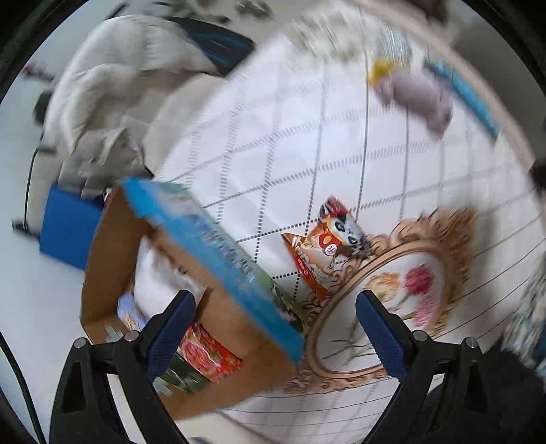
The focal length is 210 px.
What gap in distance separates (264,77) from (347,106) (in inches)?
4.39

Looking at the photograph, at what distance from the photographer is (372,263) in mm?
218

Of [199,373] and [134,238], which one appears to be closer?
[134,238]

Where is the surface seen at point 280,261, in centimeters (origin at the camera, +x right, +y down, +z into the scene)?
(0.7, 3.4, 24.0)

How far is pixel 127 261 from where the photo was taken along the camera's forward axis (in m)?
0.27

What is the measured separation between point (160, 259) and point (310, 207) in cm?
21.6

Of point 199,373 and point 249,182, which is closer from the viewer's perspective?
point 249,182

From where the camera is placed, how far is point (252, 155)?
0.23 m

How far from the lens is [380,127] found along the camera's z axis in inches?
7.74

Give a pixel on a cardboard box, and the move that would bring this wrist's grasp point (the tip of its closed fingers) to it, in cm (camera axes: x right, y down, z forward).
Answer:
[218, 318], offset (-7.5, 8.3, 13.1)

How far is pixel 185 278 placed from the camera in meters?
0.26

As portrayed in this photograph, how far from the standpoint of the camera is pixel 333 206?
221 millimetres

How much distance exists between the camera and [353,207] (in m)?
0.22

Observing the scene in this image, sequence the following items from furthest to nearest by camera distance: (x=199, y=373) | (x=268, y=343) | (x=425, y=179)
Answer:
(x=199, y=373)
(x=268, y=343)
(x=425, y=179)

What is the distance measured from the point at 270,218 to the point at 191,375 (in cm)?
31.2

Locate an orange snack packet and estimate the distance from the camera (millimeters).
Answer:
[328, 249], 227 millimeters

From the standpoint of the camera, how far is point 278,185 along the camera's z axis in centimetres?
23.0

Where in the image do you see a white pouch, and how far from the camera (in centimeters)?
[157,273], 25.6 centimeters

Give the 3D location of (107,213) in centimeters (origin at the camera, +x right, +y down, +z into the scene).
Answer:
(-18.7, -2.1, 17.9)

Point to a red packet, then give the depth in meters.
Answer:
(205,352), 0.275 meters

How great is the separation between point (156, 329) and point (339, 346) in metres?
0.24
